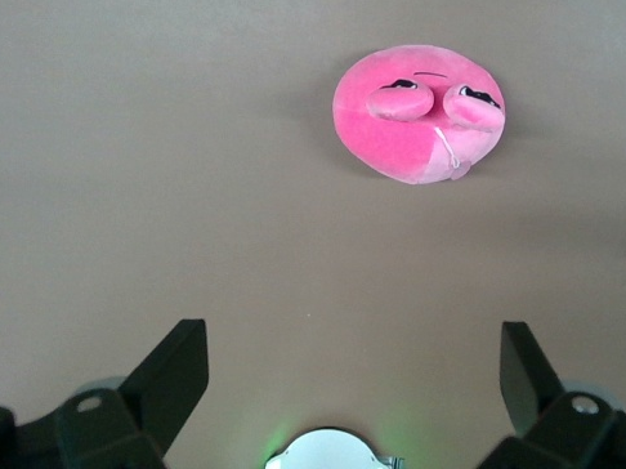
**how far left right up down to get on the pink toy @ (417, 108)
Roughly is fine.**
38 mm to the right and 87 mm up

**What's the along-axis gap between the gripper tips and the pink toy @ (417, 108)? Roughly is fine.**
282 mm

